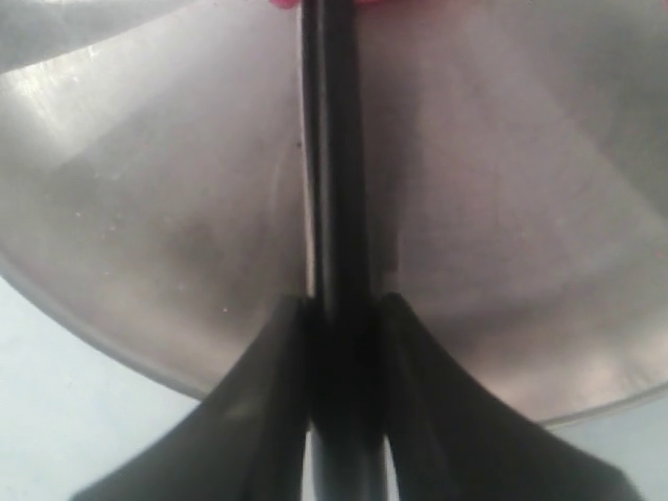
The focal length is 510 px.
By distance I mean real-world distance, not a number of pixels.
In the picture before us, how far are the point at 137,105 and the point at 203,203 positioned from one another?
0.028 m

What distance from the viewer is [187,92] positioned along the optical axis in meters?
0.123

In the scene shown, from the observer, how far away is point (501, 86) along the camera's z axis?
118 millimetres

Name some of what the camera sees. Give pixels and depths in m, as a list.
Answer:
- black knife (332,157): 0.115 m

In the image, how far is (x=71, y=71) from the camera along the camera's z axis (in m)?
0.124

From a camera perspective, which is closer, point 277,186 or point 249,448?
point 249,448

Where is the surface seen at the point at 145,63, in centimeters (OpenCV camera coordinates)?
(-4.4, -3.9, 12.2)

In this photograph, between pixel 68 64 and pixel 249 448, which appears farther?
pixel 68 64

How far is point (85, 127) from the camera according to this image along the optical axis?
12.7 centimetres

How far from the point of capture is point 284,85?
0.120 metres

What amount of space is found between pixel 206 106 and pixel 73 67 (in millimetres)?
33

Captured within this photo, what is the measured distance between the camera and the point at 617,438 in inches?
5.61

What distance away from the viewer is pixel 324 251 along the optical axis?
0.115 metres

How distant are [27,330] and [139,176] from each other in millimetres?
62

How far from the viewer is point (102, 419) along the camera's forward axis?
0.156m

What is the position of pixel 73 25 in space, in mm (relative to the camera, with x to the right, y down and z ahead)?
(-61, -47, 122)

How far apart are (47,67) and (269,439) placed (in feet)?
0.345
